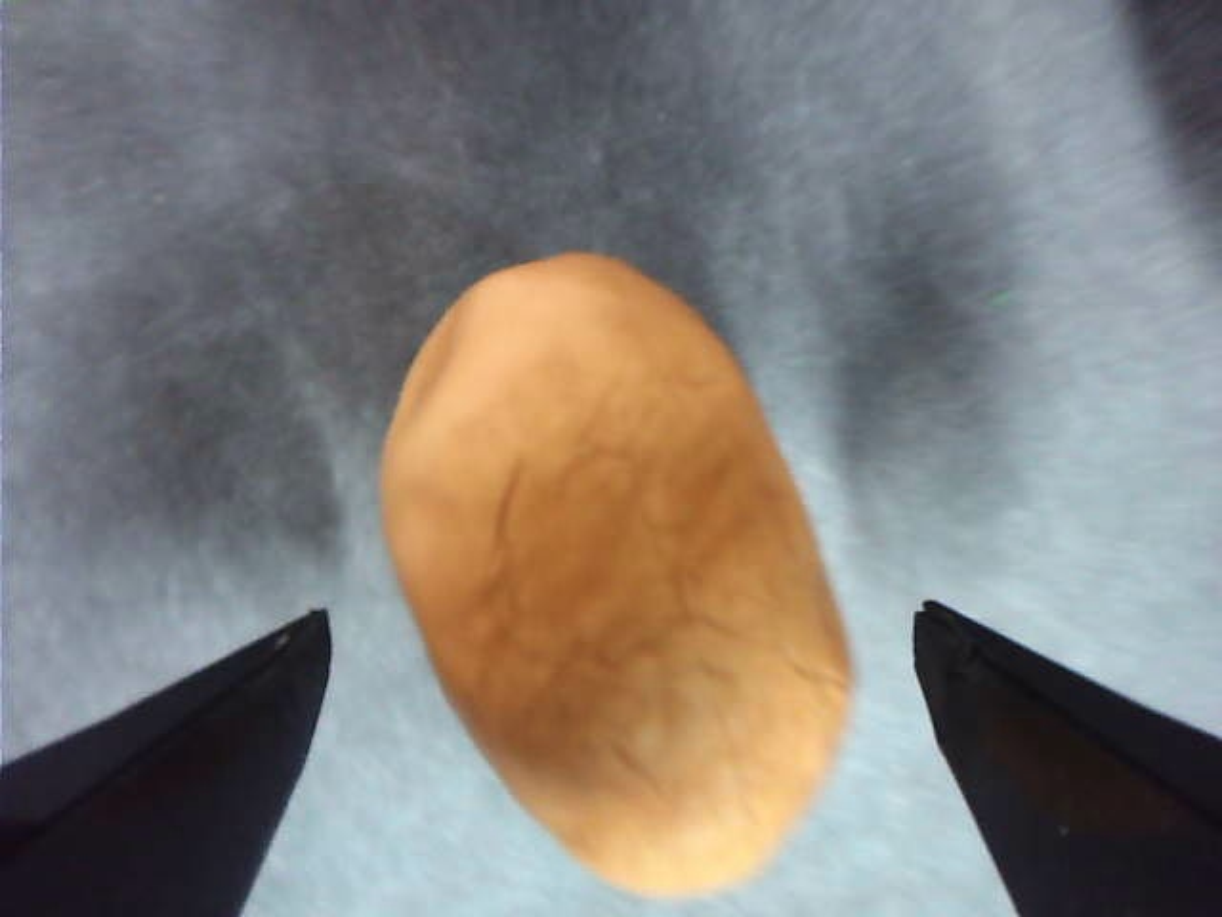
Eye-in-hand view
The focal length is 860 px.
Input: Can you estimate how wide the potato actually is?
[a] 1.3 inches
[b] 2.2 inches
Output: b
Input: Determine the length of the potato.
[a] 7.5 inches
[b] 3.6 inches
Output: b
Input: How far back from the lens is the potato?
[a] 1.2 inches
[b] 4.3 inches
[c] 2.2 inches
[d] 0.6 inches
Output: b
